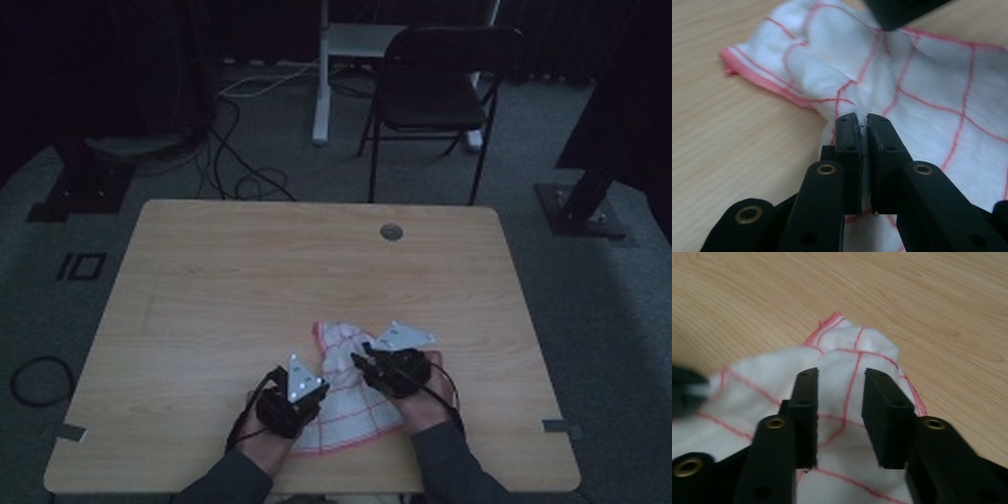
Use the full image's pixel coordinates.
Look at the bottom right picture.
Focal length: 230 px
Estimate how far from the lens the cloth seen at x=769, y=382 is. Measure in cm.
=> The camera is 16.3 cm from the cloth seen at x=769, y=382.
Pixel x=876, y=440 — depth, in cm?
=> The depth is 8.6 cm.
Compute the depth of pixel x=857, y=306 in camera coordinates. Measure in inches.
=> About 9.2 in from the camera.
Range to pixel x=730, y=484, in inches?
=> I'd say 2.3 in.
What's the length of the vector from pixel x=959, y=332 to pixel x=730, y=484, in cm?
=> Best guess: 23.3 cm.
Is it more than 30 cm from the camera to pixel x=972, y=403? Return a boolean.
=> false
